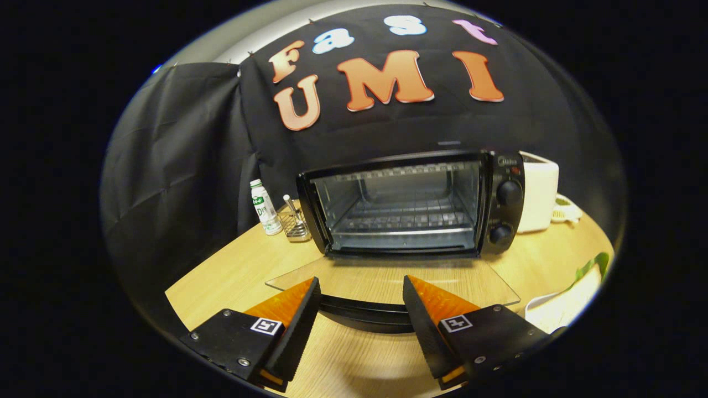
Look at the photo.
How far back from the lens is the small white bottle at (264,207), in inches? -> About 17.0 in
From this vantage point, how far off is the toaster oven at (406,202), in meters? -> About 0.398 m
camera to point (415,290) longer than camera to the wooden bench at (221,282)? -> No
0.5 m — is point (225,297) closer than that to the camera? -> Yes
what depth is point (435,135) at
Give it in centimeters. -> About 56.7 cm
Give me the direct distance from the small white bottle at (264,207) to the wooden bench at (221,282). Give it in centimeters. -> About 25.3 cm
